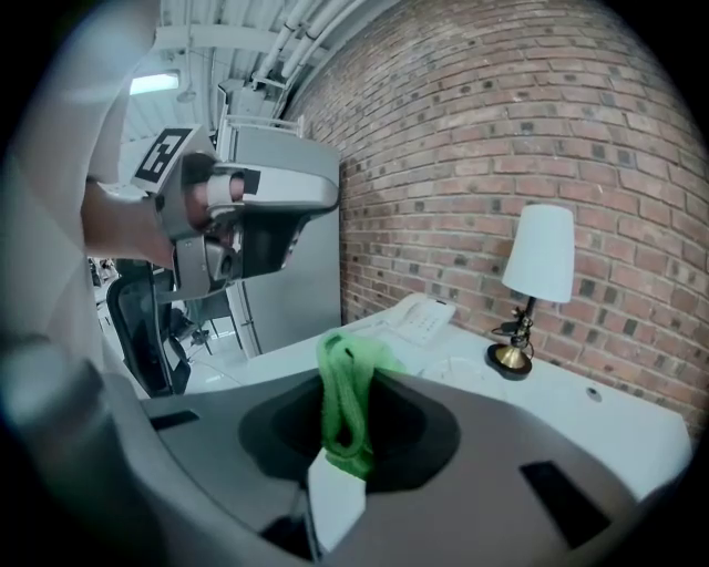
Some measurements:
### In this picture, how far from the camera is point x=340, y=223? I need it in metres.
About 0.963m from the camera.

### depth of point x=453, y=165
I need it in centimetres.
It's roughly 42.6cm from the lens.

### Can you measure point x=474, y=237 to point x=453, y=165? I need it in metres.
The distance is about 0.245m.

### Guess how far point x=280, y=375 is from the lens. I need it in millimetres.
Roughly 339mm.

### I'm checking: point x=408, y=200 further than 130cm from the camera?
No.

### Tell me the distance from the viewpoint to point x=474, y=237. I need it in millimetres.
Somewhere near 438mm.

